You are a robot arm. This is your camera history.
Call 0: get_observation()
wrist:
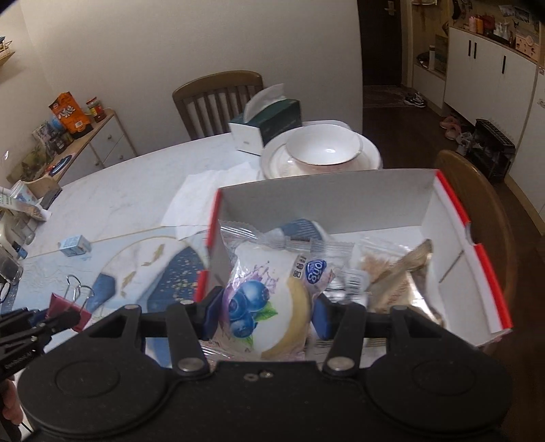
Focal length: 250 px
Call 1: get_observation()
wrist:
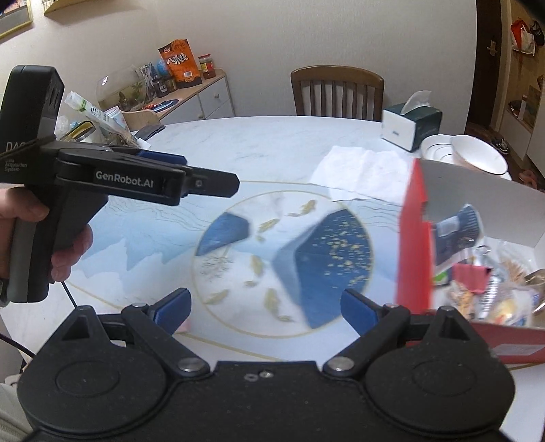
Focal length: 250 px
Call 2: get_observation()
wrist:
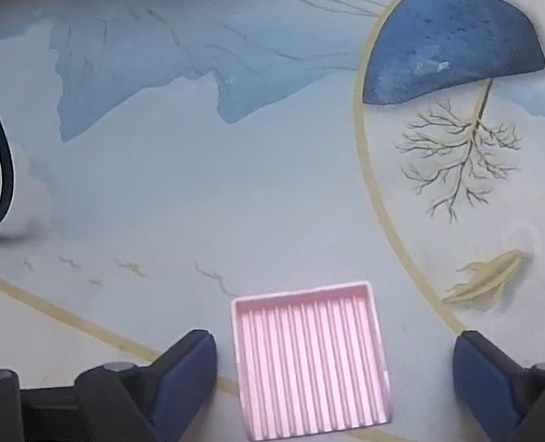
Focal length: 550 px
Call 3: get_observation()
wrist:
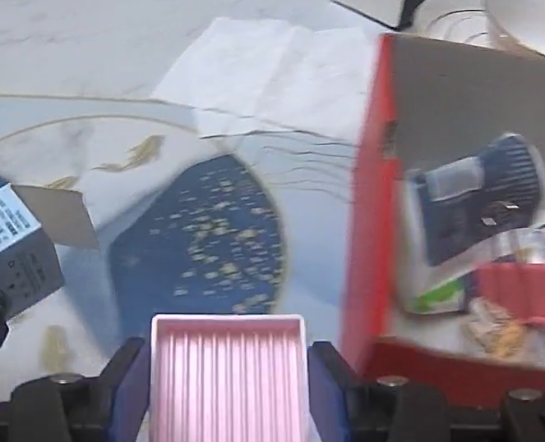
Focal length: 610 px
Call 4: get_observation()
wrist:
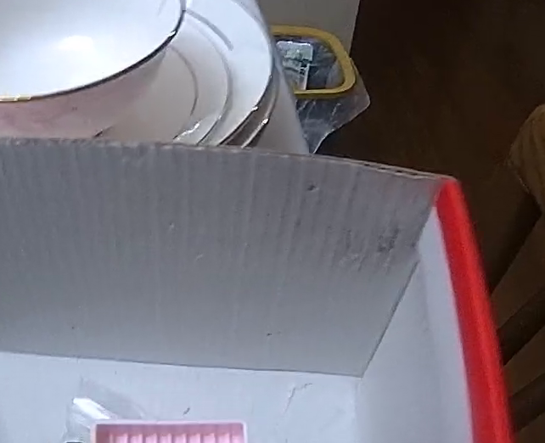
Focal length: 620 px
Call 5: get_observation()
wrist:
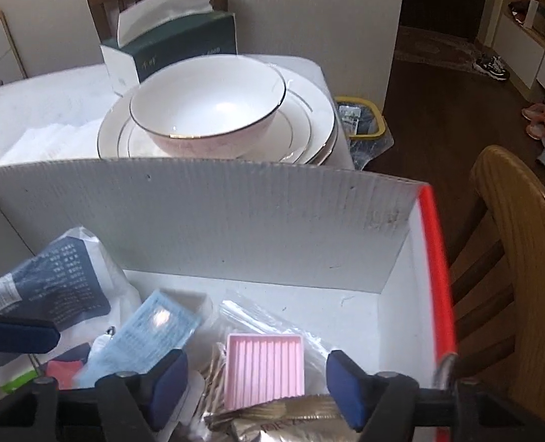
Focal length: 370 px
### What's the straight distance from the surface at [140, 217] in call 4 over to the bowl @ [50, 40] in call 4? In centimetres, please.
13.5 cm

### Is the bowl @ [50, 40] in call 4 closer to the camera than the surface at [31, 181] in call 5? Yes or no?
No

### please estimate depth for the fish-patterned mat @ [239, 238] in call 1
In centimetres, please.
36.5 cm

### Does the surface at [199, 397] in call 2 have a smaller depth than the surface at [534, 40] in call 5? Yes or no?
Yes

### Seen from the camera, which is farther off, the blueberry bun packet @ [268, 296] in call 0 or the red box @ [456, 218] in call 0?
The red box

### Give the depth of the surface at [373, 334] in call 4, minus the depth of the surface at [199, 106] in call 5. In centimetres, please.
-8.2 cm

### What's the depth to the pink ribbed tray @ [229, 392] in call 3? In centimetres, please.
14.7 cm

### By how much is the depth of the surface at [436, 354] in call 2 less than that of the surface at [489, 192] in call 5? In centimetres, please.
19.9 cm

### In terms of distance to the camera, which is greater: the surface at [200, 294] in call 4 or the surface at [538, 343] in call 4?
The surface at [538, 343] in call 4

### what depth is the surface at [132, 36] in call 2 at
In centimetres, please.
23.5 cm

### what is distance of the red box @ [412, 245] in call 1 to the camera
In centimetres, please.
23.5 cm

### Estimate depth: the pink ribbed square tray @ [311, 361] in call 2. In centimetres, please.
16.4 cm

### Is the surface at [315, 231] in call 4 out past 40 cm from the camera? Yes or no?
No

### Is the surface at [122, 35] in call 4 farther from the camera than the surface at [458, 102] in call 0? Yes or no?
No

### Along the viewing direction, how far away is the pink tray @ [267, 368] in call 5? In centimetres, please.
19.9 cm

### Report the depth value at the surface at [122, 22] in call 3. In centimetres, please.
53.9 cm

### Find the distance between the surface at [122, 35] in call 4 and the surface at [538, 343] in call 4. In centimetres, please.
32.9 cm

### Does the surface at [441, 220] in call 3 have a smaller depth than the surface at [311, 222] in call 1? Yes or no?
Yes

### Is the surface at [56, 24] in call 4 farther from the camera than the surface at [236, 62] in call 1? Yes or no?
No

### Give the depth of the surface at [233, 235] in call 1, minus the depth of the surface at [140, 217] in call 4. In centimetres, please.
19.7 cm

